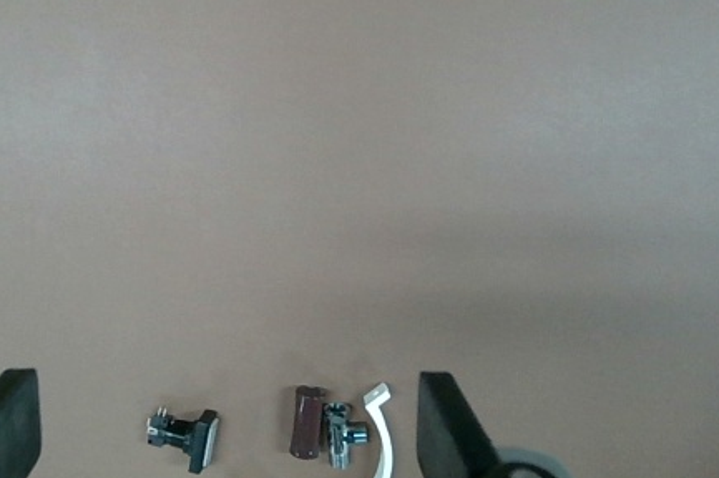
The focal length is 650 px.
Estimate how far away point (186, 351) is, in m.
0.628
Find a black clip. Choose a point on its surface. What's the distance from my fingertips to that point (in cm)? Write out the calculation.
Where the fingertips would meet: at (228, 408), depth ≈ 16.4 cm
Black clip: at (185, 432), depth ≈ 61.1 cm
Ahead = object depth − fingertip depth = 61.1 − 16.4 = 44.7 cm
Right of the fingertips ≈ -7.0 cm
Down from the fingertips ≈ 19.3 cm
Distance = √(ahead² + right² + down²) = √(44.7² + (-7.0)² + 19.3²) = 49.2 cm
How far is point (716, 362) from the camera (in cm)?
63.1
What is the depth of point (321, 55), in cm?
62.6
